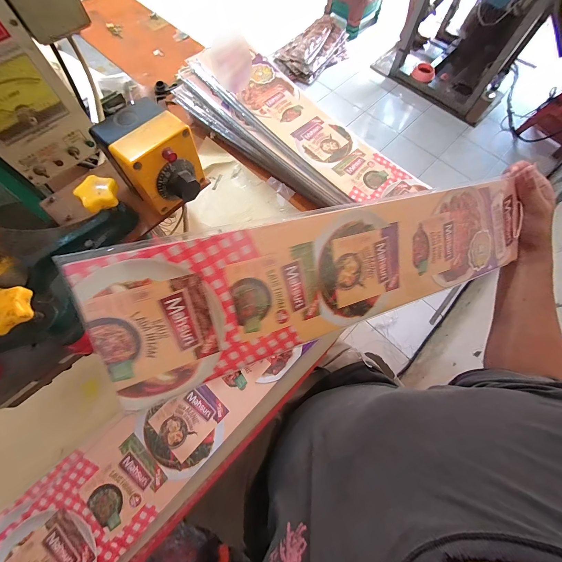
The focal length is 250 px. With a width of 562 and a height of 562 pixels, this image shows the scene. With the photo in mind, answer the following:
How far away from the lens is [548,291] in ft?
1.284

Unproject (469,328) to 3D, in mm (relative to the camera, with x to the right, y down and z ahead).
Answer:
(740, 187, 999)

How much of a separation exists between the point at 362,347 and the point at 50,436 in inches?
44.34

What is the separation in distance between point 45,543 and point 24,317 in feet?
1.083

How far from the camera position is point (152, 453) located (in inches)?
13.70

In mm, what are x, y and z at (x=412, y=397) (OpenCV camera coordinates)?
(143, 127, 277)

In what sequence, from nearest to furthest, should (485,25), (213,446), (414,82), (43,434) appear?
1. (213,446)
2. (43,434)
3. (485,25)
4. (414,82)

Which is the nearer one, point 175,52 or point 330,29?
point 175,52

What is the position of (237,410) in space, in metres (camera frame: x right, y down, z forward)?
(-0.063, 0.185, 0.363)

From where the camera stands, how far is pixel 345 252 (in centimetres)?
26.2

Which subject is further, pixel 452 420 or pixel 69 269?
pixel 452 420

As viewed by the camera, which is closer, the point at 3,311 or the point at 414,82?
the point at 3,311

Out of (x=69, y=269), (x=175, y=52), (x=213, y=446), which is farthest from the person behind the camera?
(x=175, y=52)

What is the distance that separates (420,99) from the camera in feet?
6.406

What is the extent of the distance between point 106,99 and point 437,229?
2.505 ft

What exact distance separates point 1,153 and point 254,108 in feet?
1.344

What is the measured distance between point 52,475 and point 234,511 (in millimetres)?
330

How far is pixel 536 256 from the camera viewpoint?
15.57 inches

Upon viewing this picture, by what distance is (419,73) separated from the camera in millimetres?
2019

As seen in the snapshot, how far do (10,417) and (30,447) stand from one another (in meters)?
0.057

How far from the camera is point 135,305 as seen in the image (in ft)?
0.626

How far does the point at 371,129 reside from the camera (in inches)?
78.08

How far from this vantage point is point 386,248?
0.281m
